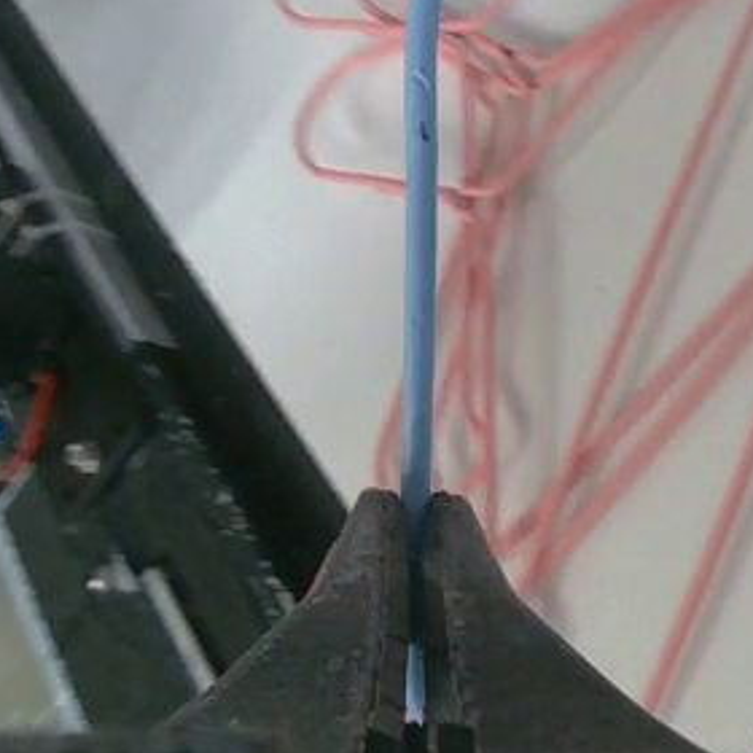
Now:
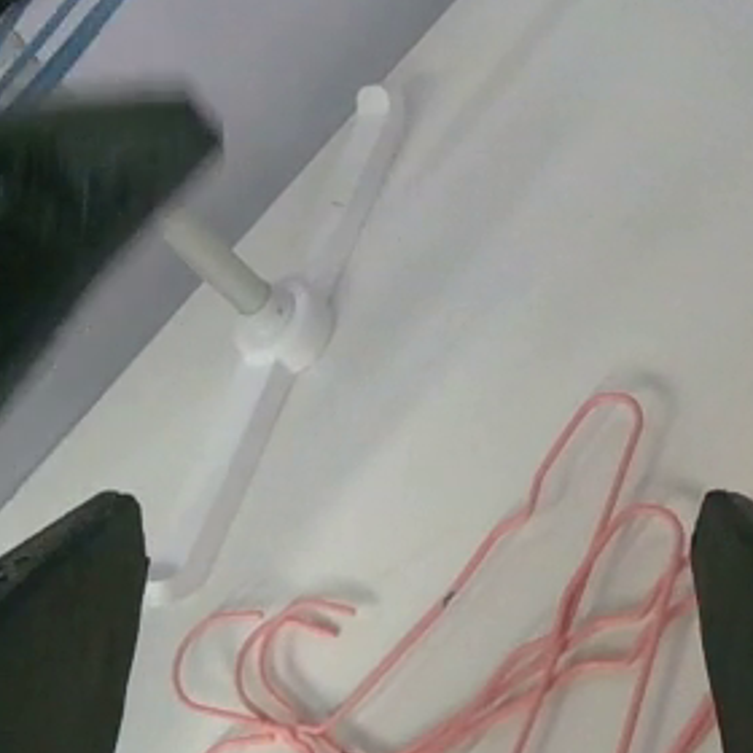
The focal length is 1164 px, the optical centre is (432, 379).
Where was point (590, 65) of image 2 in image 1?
out of view
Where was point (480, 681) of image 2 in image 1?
out of view
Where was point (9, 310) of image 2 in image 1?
moved
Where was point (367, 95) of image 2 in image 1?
out of view
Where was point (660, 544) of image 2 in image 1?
out of view
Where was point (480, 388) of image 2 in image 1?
out of view
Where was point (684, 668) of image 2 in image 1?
out of view
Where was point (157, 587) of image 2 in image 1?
out of view
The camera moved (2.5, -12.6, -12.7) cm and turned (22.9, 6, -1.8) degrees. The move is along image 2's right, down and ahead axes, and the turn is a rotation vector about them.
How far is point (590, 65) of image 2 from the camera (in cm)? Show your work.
Match in image 1: out of view, so can't triangulate
Depth by eye ≈ 71.6 cm
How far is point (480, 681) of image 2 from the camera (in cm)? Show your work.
Match in image 1: out of view, so can't triangulate
Depth by eye ≈ 53.7 cm
